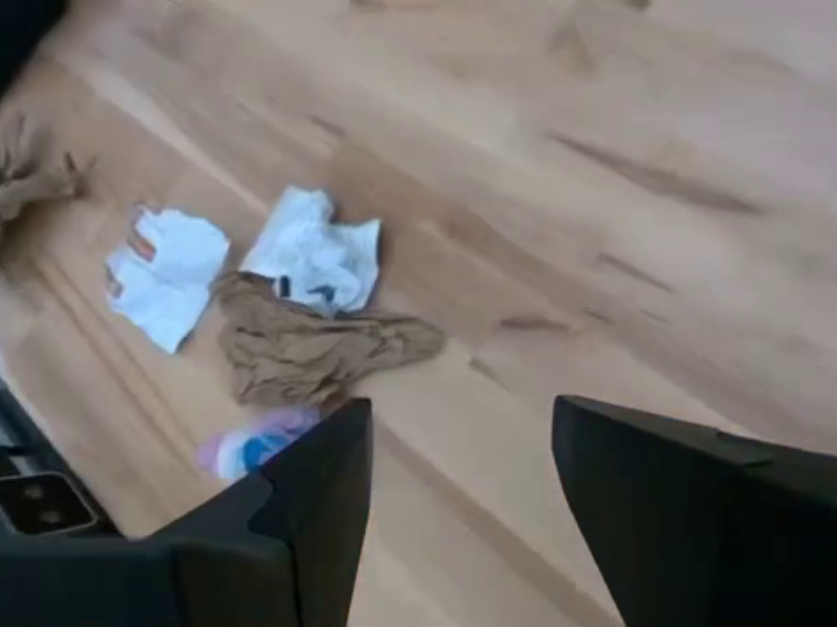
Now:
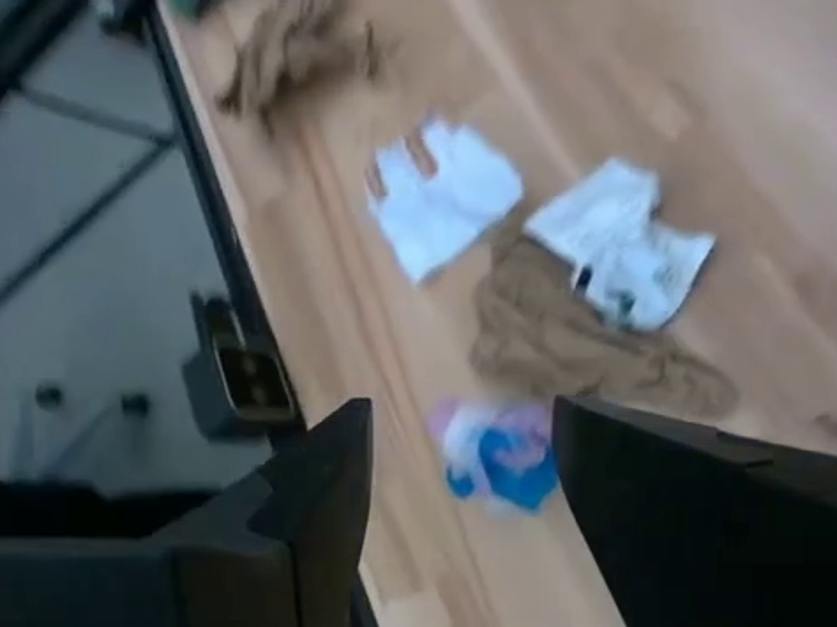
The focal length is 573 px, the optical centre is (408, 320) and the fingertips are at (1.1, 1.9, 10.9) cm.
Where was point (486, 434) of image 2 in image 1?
[247, 446]
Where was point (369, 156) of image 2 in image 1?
[102, 264]
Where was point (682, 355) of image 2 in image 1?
[388, 318]
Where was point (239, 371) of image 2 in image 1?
[20, 499]
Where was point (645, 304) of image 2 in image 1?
[343, 289]
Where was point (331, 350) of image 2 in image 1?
[118, 447]
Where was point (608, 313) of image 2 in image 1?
[318, 307]
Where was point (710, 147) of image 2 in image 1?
[356, 155]
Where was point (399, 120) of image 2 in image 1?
[118, 223]
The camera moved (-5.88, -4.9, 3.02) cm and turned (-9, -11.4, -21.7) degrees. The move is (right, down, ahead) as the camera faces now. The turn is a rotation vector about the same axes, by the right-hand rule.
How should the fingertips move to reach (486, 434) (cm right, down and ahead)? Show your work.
Same point in image 1: (247, 446)
Lens distortion: small
With the camera's turn undone = (247, 446) rotated by (9, 11.4, 21.7) degrees = (348, 309)
Parallax in x = 348 - 486 = -138 px
Pixels from centre = 348 - 408 = -60 px
Depth = (focal length * move right - pixels from centre * move ahead) / parallax = (573 * (-5.88) - (-60) * 3.02) / (-138) = (-3369.24 - (-181.2)) / (-138) = -3188.04 / (-138) = 23.1 cm
Right of the camera = (x - centre x) * depth / focal length = (486 - 408) * 23.1 / 573 = 3.1 cm
Down from the camera = (y - centre y) * depth / focal length = (434 - 320) * 23.1 / 573 = 4.6 cm
From the fingertips = (right, down, depth) - fingertips = (3.1, 4.6, 23.1) - (1.1, 1.9, 10.9) = (2.0, 2.7, 12.2) cm
Between the fingers? no
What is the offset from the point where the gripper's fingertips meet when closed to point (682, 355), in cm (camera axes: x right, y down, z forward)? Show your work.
Same point in image 1: (388, 318)
Lens distortion: small
With the camera's turn undone = (388, 318) rotated by (9, 11.4, 21.7) degrees = (520, 243)
Parallax in x = 520 - 682 = -162 px
Pixels from centre = 520 - 408 = 112 px
Depth = (focal length * move right - pixels from centre * move ahead) / parallax = (573 * (-5.88) - 112 * 3.02) / (-162) = (-3369.24 - 338.24) / (-162) = -3707.48 / (-162) = 22.9 cm
Right of the camera = (x - centre x) * depth / focal length = (682 - 408) * 22.9 / 573 = 11.0 cm
Down from the camera = (y - centre y) * depth / focal length = (355 - 320) * 22.9 / 573 = 1.4 cm
From the fingertips = (right, down, depth) - fingertips = (11.0, 1.4, 22.9) - (1.1, 1.9, 10.9) = (9.9, -0.5, 12.0) cm
Between the fingers? no
